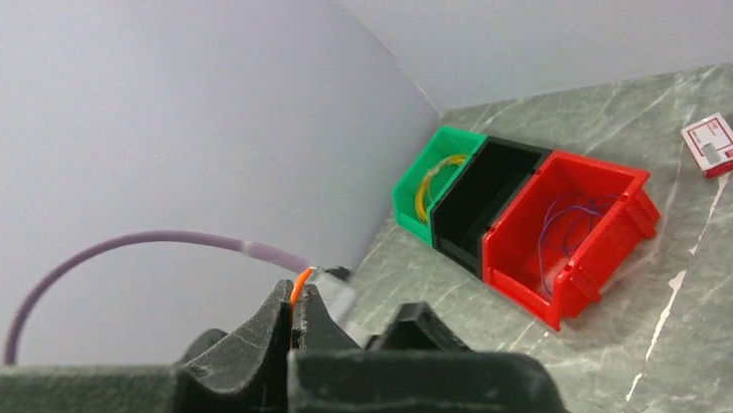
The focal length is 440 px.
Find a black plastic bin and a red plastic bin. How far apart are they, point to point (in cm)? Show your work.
Black plastic bin: at (497, 171), depth ≈ 65.1 cm
Red plastic bin: at (574, 176), depth ≈ 52.3 cm
Gap across the image ≈ 4.8 cm
Depth gap = 65.1 - 52.3 = 12.8 cm
Total distance = √(gap across the image² + depth gap²) = √(4.8² + 12.8²) = 13.7 cm
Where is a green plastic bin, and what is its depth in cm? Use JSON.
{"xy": [453, 141], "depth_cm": 72.5}
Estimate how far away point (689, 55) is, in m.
0.526
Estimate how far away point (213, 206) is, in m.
0.732
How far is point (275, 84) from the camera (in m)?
0.759
